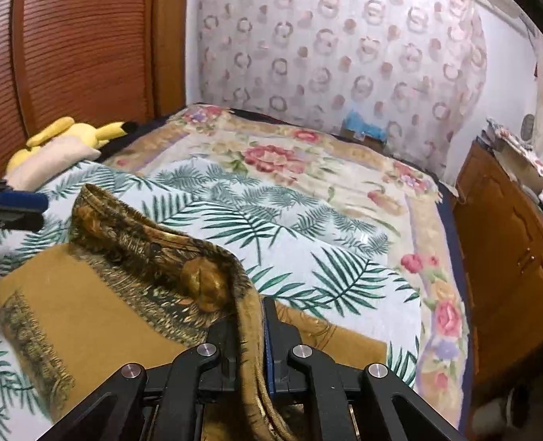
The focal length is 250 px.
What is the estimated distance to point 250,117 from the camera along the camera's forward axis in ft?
4.197

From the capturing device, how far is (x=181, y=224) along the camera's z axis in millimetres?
243

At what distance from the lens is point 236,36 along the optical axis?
5.096ft

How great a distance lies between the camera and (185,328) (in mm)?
111

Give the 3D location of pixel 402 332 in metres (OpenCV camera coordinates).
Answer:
(0.115, 0.094, 0.175)

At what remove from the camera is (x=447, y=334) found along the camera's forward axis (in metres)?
0.443

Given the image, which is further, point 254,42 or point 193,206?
point 254,42

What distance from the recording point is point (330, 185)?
873 mm

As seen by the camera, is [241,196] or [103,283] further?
[241,196]

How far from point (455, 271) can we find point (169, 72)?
7.338ft

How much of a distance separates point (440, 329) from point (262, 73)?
195.7cm

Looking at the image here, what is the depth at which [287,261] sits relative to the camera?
0.732ft

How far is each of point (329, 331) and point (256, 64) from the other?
2.023 metres

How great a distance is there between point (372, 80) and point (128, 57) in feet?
5.062

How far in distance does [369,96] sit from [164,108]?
4.592 feet

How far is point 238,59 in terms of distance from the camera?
168.5 cm

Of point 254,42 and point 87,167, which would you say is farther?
point 254,42

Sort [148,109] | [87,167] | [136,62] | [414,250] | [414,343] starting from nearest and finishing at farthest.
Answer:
1. [414,343]
2. [87,167]
3. [414,250]
4. [136,62]
5. [148,109]

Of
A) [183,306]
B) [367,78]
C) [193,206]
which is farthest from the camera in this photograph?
[367,78]

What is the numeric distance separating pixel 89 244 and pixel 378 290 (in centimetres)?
24.9

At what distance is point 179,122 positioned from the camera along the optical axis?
1125 millimetres

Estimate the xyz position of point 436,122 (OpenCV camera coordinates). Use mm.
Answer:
(1214, -730, 1397)

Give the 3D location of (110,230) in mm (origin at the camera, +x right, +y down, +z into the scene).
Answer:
(-107, 5, 139)
